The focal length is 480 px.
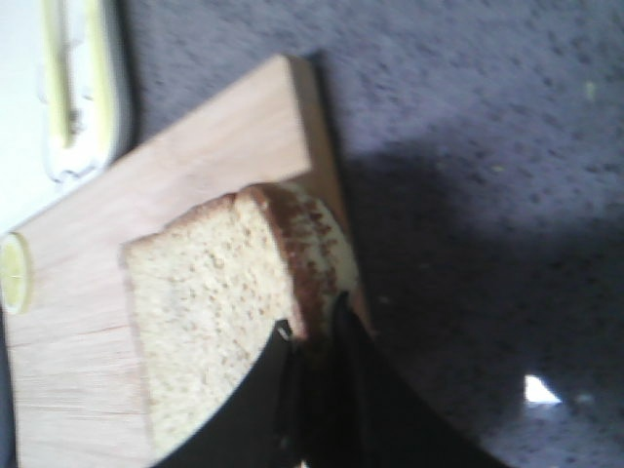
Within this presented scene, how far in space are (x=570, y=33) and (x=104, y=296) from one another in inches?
9.39

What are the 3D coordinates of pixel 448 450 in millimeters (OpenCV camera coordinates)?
(18, 30, 64)

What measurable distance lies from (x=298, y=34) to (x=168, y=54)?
0.086m

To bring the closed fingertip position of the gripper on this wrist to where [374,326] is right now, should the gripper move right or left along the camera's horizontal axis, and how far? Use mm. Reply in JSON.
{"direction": "right", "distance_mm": 20}

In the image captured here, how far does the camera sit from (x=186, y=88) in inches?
9.08

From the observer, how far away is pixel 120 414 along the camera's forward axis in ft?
0.822

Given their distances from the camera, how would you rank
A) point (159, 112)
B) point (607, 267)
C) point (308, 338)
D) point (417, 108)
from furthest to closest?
point (159, 112)
point (417, 108)
point (607, 267)
point (308, 338)

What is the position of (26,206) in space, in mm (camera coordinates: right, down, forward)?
(-209, -13, 348)

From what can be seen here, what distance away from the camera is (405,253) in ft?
0.525

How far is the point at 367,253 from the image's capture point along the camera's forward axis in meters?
0.170

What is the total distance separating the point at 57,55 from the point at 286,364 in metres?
0.300

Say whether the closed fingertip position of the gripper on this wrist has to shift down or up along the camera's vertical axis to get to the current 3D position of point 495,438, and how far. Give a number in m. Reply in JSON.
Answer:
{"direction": "down", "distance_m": 0.032}

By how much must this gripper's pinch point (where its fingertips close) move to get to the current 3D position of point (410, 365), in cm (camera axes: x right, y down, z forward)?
(3.1, 1.5, 4.3)

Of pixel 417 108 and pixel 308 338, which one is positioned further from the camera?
pixel 417 108

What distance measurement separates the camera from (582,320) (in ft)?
0.419

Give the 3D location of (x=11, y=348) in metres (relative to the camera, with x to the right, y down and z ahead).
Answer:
(-0.216, 0.089, 0.342)

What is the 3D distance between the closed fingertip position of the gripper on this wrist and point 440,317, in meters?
0.053

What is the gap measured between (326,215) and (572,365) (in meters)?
0.079

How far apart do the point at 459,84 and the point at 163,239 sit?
4.15 inches

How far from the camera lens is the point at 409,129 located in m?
0.157

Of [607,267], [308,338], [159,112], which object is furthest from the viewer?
[159,112]

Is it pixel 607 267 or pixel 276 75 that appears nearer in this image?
pixel 607 267

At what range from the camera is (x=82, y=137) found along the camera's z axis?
0.939ft

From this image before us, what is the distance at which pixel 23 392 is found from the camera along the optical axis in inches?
13.01

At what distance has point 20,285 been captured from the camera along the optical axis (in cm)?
32.5

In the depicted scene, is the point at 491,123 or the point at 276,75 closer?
the point at 491,123

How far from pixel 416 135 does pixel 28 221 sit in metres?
0.272
